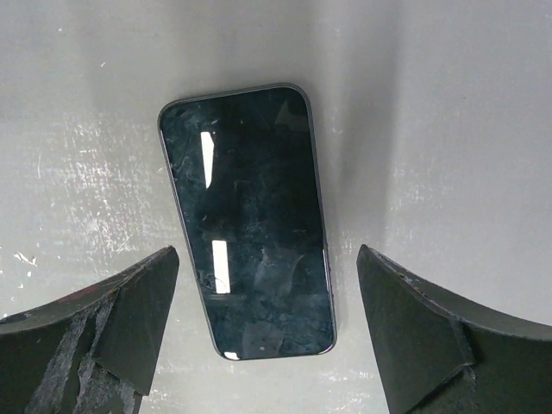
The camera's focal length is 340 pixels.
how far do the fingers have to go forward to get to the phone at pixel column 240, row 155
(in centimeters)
roughly 4.1 centimeters
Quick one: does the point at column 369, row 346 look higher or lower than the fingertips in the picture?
lower
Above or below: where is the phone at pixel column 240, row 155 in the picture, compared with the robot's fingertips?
above
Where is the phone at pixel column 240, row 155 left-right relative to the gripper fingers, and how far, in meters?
left 0.013 meters
